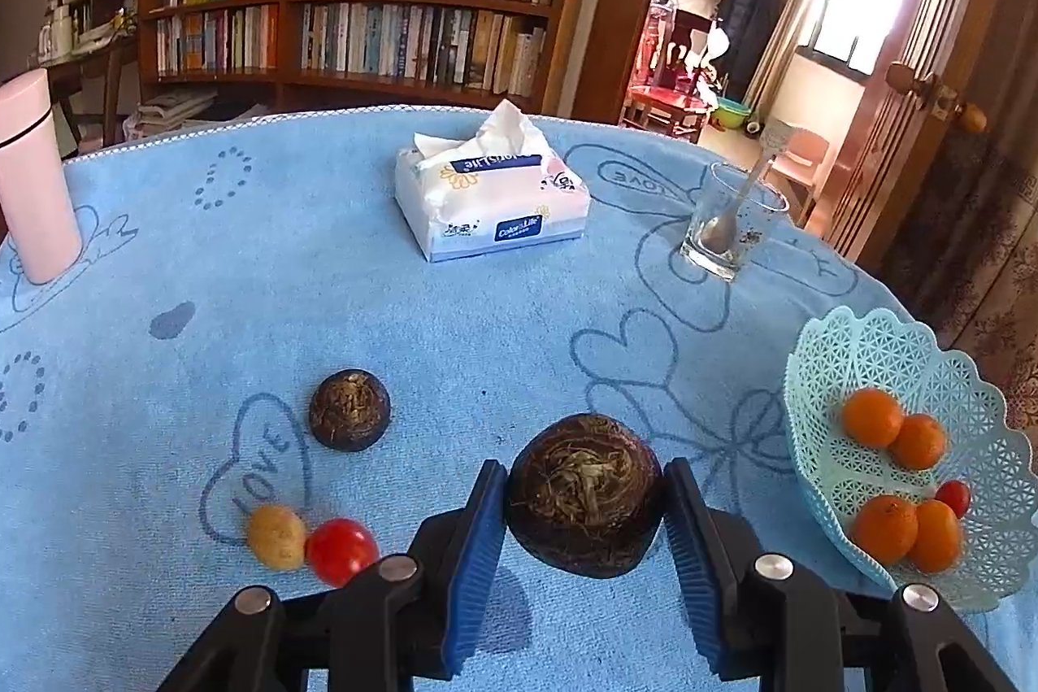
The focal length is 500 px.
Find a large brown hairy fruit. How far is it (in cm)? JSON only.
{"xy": [583, 493], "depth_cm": 11.2}
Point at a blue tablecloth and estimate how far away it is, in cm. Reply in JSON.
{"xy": [396, 328], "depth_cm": 27.2}
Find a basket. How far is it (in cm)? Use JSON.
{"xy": [988, 425], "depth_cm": 27.1}
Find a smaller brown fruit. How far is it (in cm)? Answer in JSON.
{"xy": [348, 410], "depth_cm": 20.8}
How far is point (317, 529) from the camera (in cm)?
16.7
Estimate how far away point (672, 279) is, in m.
0.370
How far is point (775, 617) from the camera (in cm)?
6.4
